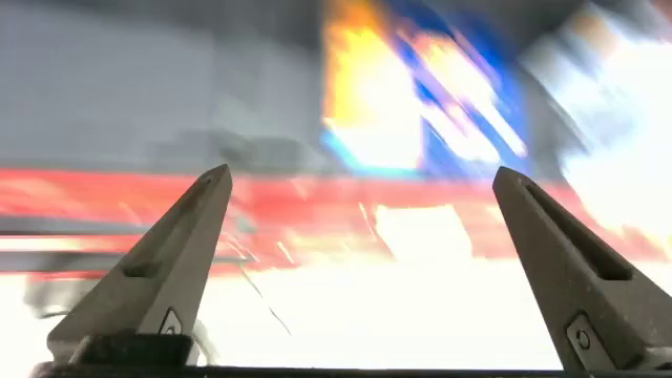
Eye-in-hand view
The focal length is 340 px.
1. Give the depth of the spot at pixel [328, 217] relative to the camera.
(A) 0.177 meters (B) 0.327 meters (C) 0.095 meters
(B)
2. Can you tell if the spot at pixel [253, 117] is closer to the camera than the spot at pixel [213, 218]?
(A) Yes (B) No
(B)
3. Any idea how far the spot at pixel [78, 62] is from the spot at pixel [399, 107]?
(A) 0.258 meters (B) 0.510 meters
(A)
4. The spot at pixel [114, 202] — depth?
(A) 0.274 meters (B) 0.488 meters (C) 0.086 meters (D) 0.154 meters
(A)
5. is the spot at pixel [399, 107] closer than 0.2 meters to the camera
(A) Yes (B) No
(B)
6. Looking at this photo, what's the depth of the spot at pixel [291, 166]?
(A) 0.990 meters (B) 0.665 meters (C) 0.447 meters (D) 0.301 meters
(D)
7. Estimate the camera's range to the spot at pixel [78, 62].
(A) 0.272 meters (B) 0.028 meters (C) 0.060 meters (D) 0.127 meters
(A)
